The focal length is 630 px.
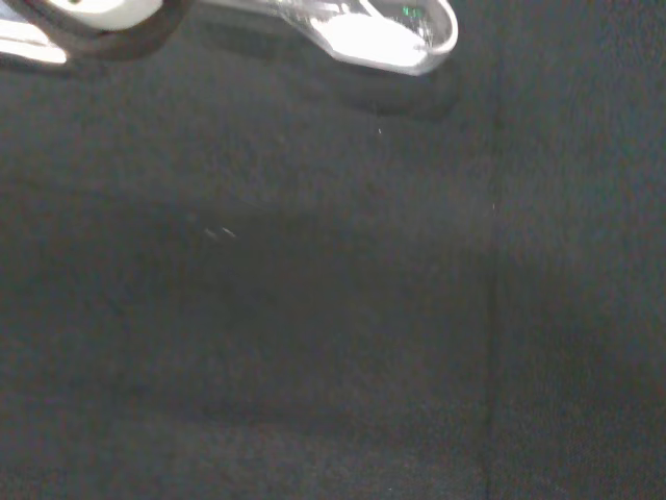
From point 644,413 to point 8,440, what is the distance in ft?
0.673

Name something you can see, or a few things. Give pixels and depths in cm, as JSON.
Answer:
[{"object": "weighing funnel", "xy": [379, 36], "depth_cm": 26.8}]

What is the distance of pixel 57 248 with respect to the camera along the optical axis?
0.220 metres

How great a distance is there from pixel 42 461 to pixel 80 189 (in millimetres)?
94

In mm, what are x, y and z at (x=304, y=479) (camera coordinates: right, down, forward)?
(-10, 71, 198)

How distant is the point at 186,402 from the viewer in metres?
0.203

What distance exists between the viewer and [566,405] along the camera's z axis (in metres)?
0.216

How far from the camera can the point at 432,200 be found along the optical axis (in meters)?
0.243

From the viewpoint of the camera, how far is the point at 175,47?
0.260 meters

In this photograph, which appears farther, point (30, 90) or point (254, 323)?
point (30, 90)

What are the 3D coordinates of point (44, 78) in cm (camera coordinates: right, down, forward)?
(-11.3, -6.7, 24.8)

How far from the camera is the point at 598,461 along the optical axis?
0.688ft

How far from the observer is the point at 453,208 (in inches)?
9.54

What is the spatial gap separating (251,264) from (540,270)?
10.6cm

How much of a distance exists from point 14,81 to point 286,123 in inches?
4.13

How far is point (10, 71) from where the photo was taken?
0.247 metres

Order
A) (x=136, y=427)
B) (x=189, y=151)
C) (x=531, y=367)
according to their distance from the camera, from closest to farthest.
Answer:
(x=136, y=427), (x=531, y=367), (x=189, y=151)
